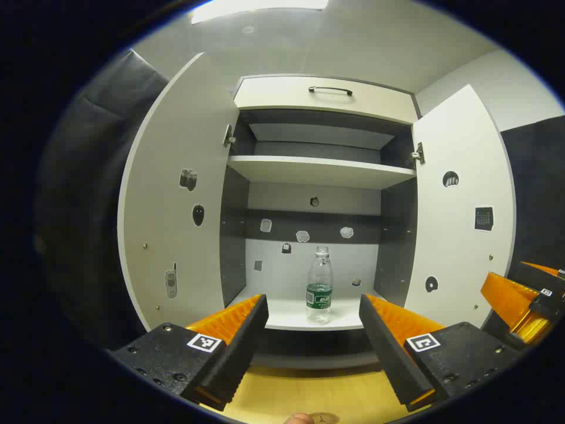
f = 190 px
Q1. Kindly provide the distance between the bottle @ (319, 287) and the point at (304, 76). Use a full sentence.
A1. The distance from the bottle @ (319, 287) to the point at (304, 76) is 608 millimeters.

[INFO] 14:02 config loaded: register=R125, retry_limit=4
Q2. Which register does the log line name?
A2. The log line names register R125.

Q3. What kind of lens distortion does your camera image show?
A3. Wide-angle fisheye distortion.

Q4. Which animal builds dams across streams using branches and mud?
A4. Beavers build dams across streams using branches and mud.

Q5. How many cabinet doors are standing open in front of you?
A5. Two doors.

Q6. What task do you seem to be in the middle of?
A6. I seem to be reaching into an open cabinet to pick up or put down a plastic bottle.

